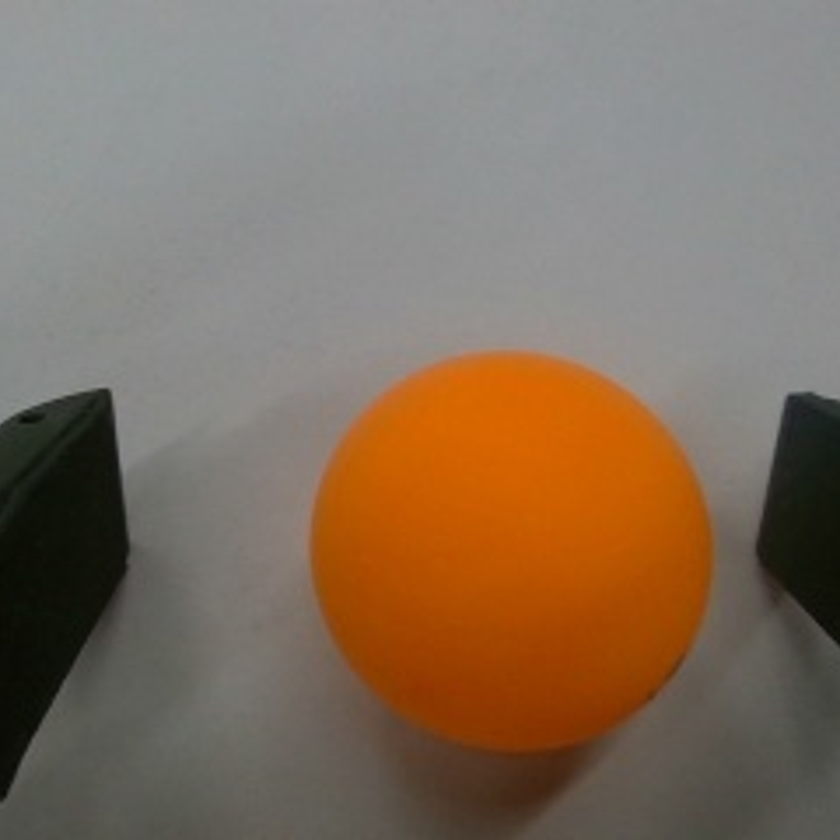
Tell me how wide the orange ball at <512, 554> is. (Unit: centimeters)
3.8 cm
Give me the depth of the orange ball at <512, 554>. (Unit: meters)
0.067 m
